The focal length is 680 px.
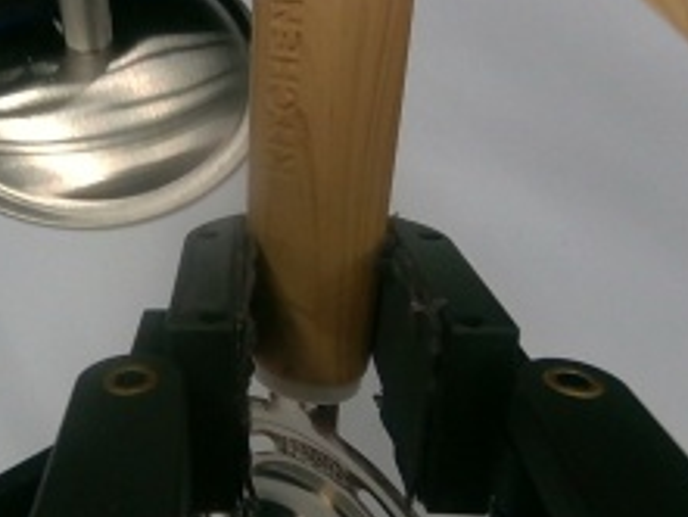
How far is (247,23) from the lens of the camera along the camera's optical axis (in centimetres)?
28.8

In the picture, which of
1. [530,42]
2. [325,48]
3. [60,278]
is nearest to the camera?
[325,48]

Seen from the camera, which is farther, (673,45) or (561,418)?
(673,45)

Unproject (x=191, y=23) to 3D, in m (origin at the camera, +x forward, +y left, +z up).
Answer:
(0.279, 0.065, 0.100)

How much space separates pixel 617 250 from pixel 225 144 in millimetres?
163

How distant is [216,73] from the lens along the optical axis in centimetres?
27.2

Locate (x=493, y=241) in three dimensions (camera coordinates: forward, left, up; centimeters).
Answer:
(27.7, -5.7, 0.7)

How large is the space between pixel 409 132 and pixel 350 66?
8.09 inches

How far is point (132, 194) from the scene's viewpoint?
0.792 feet

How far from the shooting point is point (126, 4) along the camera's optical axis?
10.78 inches

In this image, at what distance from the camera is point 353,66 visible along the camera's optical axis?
0.288 ft

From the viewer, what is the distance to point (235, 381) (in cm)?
7.5

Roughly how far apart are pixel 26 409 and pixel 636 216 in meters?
0.249

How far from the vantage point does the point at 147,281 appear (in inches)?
9.20

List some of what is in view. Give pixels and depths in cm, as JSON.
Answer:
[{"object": "wooden-handled ladle", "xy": [331, 107], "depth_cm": 8.9}]

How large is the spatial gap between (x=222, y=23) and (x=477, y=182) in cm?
12.6

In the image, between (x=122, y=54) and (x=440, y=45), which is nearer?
(x=122, y=54)

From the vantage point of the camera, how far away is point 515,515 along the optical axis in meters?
0.076
